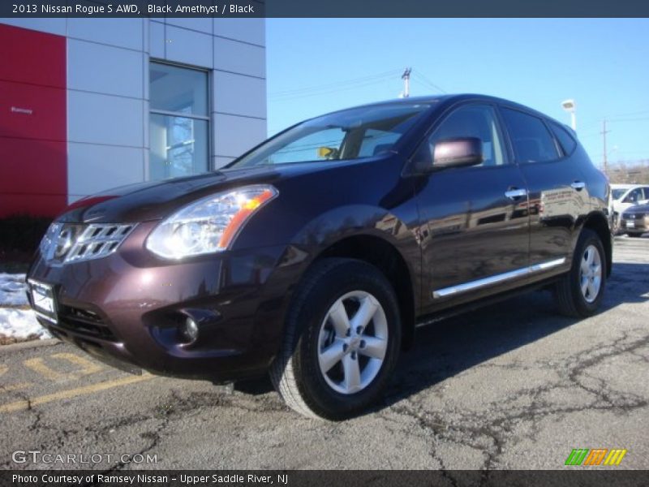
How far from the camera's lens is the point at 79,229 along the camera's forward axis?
269 cm

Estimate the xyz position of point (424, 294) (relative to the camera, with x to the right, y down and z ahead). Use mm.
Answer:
(564, 286, 3166)

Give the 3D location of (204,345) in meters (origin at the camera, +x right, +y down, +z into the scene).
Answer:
(-0.50, 0.42, 2.34)

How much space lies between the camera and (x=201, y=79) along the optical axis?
448 inches

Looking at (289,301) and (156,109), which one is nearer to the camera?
(289,301)

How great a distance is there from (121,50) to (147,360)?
9.01 metres

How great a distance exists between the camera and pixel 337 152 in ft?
11.7

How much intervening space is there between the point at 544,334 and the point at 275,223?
282cm

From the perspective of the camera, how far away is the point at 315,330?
2.61 meters

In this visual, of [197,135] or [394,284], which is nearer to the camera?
[394,284]

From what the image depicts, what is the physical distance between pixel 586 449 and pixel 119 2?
10.3 m

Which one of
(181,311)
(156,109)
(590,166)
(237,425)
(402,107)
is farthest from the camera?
(156,109)

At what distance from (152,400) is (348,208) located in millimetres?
1554

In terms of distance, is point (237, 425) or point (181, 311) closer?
point (181, 311)

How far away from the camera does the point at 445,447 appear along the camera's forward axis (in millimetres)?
2541

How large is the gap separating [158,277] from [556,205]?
3.21 meters

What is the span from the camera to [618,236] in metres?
17.7

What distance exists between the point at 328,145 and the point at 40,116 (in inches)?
288

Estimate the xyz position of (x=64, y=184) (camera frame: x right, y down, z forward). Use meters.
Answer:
(-4.36, -0.99, 9.43)

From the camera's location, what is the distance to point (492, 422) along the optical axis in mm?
2801

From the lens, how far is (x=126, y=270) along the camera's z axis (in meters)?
2.35

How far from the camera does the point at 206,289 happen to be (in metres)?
2.33

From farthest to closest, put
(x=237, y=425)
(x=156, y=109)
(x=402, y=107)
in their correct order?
1. (x=156, y=109)
2. (x=402, y=107)
3. (x=237, y=425)
